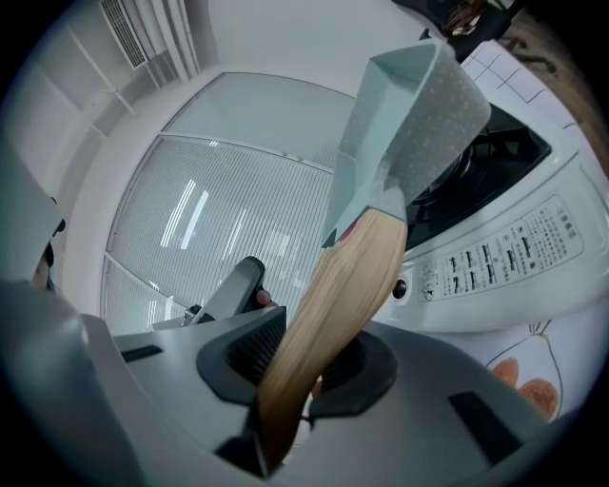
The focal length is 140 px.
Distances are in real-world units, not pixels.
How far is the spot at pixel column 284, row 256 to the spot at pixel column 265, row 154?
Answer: approx. 66.3 cm
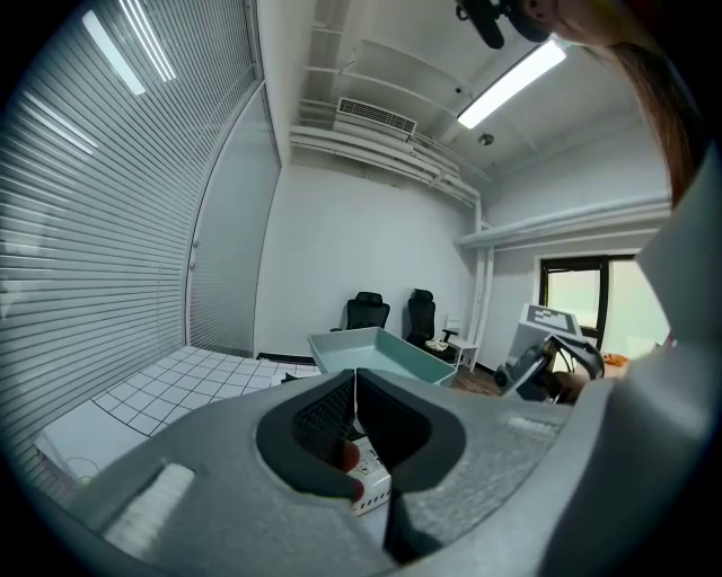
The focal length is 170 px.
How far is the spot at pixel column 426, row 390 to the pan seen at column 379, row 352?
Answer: approx. 27.6 cm
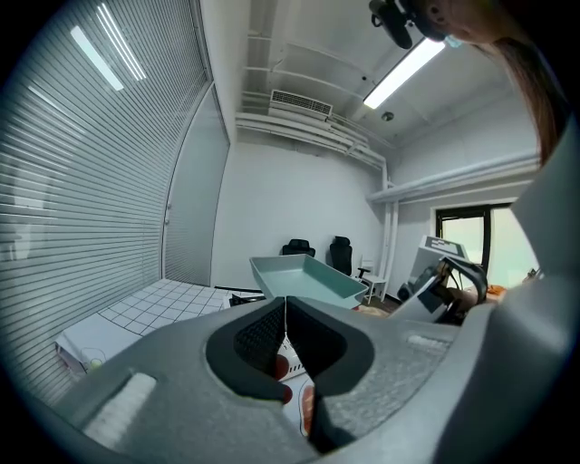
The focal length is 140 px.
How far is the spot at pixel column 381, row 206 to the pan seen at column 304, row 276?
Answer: approx. 314.2 cm
